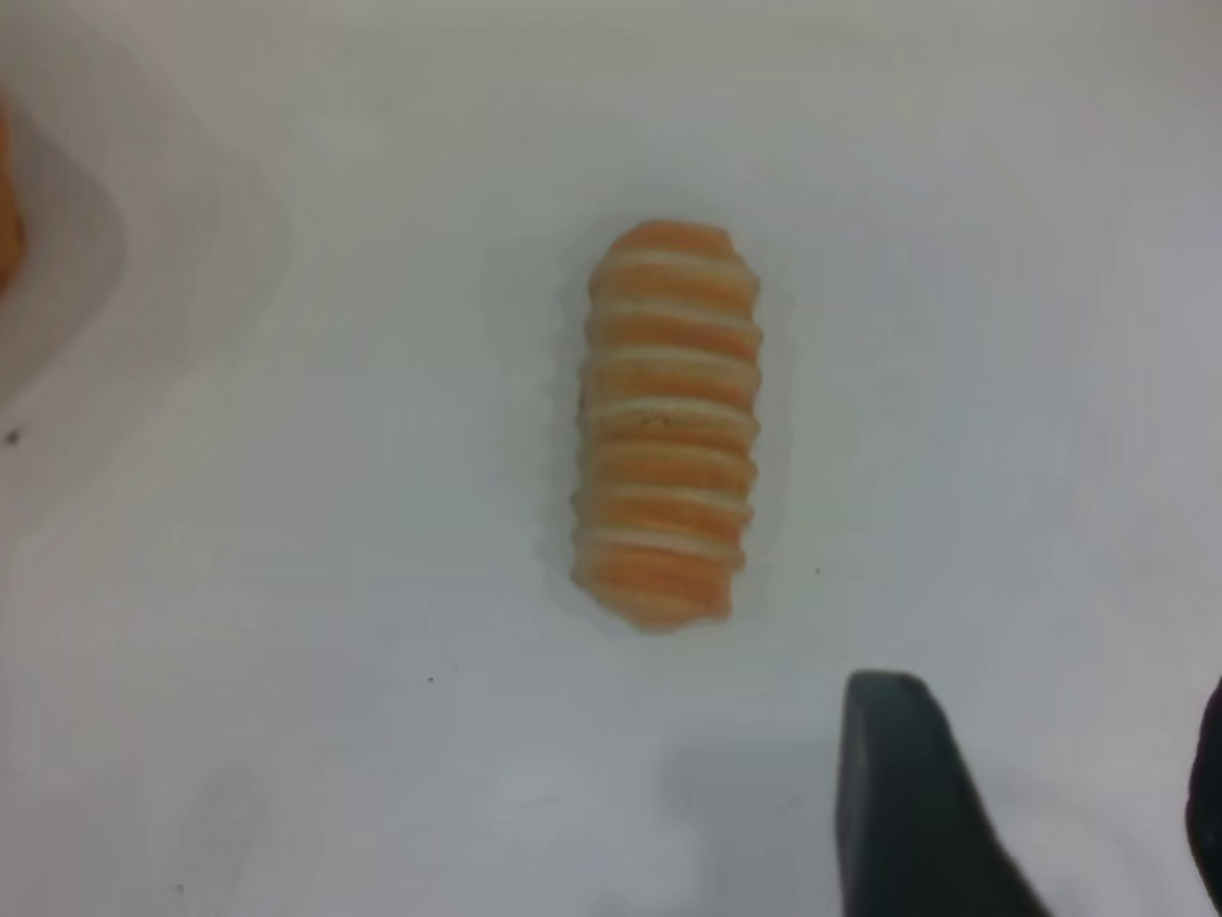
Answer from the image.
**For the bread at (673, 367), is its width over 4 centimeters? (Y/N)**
Y

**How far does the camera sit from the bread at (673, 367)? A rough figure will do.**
about 40 centimeters

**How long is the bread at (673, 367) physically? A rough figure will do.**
about 15 centimeters

